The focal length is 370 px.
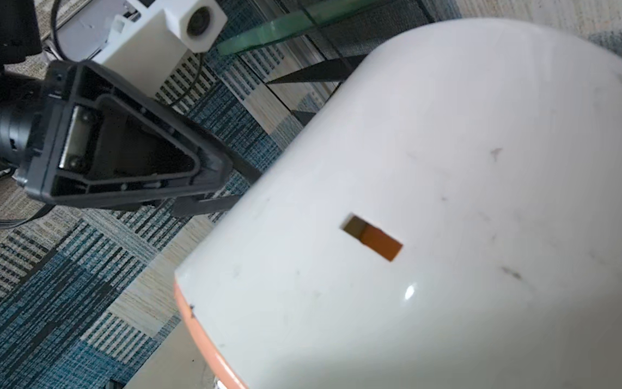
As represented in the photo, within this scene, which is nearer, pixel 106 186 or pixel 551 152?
pixel 551 152

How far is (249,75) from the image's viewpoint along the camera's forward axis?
2.593 ft

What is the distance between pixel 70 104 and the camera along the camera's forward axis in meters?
0.204

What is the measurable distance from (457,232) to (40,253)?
0.802 metres

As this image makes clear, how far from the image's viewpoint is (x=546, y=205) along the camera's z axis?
0.369ft

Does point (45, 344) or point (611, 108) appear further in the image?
point (45, 344)

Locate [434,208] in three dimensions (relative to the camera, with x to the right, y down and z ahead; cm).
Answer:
(4.1, 0.4, 11.8)

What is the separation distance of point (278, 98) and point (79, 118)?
0.642m

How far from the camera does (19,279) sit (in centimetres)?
69.9

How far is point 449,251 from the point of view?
11.0cm

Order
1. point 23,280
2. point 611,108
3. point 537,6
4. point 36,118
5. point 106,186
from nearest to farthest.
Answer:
point 611,108
point 106,186
point 36,118
point 537,6
point 23,280

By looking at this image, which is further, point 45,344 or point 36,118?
point 45,344

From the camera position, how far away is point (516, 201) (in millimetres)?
114

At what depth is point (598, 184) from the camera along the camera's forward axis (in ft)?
0.376

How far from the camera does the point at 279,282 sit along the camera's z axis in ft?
0.396

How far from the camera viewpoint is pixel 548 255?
10.6cm

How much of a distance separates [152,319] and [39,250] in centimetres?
24.0

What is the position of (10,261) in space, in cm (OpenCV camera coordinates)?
(-52.6, 11.3, 68.9)

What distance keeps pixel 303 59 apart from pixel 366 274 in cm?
76.0

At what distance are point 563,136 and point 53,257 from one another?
825mm

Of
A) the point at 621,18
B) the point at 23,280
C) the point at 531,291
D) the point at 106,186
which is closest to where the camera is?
the point at 531,291

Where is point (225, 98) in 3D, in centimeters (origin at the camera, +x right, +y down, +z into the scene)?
(-17.2, -18.2, 78.3)
